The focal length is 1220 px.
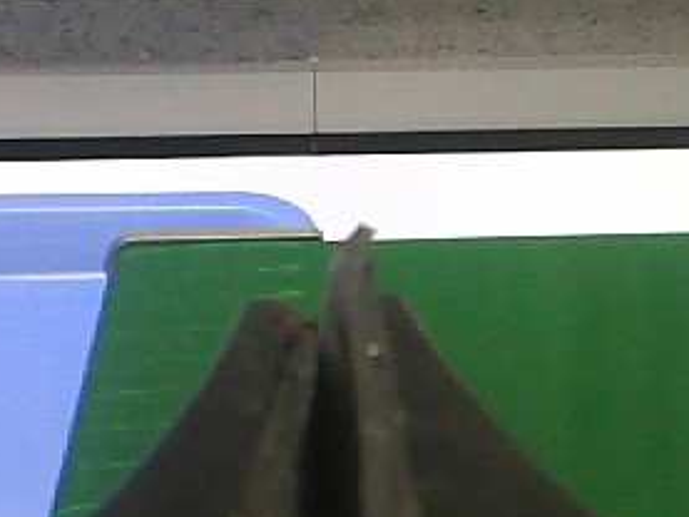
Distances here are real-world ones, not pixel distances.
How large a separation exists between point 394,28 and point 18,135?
20.4 cm

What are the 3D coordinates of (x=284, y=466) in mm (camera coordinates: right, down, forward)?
(-4, 14, 87)

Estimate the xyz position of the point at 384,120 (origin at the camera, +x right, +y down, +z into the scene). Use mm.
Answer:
(21, -71, 627)

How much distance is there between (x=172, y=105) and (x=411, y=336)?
53.3cm

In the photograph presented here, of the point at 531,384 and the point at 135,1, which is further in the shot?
the point at 135,1

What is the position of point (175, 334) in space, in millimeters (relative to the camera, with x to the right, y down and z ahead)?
(-57, 25, 414)

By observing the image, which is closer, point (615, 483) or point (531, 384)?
point (615, 483)

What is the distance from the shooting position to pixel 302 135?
63.3 cm

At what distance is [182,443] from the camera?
8.7 centimetres

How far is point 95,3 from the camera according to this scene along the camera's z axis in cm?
57.8

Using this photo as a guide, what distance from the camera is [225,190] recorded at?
60.7 cm

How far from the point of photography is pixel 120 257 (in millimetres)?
445

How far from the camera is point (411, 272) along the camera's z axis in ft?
1.446

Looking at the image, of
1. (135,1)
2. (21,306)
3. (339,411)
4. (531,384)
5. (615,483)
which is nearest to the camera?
(339,411)

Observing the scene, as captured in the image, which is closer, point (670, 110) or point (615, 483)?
point (615, 483)

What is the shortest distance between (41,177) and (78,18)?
8.7 centimetres

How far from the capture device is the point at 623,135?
635 mm

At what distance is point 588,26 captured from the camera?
0.590 m

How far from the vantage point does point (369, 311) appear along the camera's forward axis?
106mm

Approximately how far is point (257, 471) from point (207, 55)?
0.532 metres

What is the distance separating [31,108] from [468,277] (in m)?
0.286

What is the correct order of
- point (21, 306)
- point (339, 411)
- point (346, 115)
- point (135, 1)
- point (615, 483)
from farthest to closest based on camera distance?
1. point (346, 115)
2. point (135, 1)
3. point (21, 306)
4. point (615, 483)
5. point (339, 411)

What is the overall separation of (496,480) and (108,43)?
541mm
